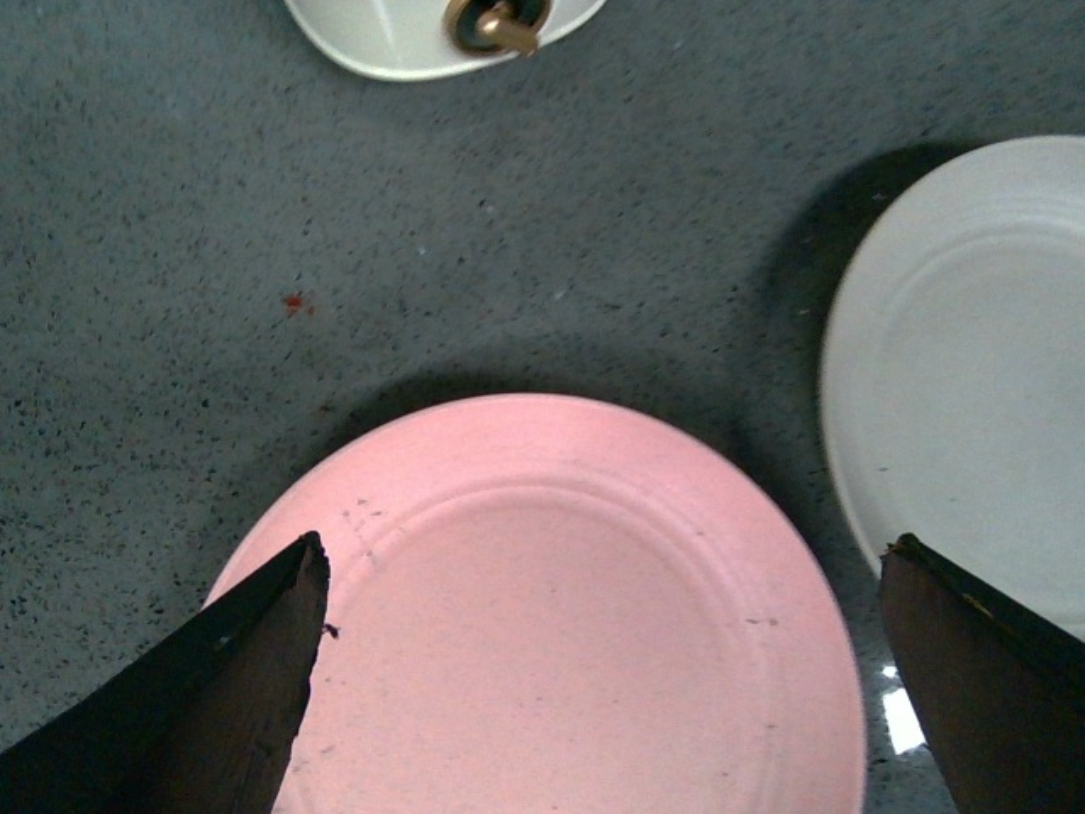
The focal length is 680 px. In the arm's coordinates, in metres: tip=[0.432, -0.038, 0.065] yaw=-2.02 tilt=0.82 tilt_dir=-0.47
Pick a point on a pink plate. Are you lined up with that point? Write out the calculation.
Pink plate: at (585, 619)
Going straight down, the gripper lands at: (549, 595)
Offset right in the image ≈ 0.013 m
Offset up in the image ≈ -0.009 m
Image right, in the arm's axes = (cos(yaw), sin(yaw)) = (cos(-2.02), sin(-2.02)) = (-0.434, -0.901)
Image up, in the arm's axes = (-sin(yaw), cos(yaw)) = (0.901, -0.434)
Move = offset right × image right + offset up × image up = 0.013 × (-0.434, -0.901) + (-0.009) × (0.901, -0.434) = (-0.014, -0.008) m
Target = tip + move = (0.432, -0.038) + (-0.014, -0.008) = (0.418, -0.046) m
Distance to move = √((-0.014)² + (-0.008)²) = 0.016 m
Lined up (within 0.02 m)? 0.016 < 0.02, so yes
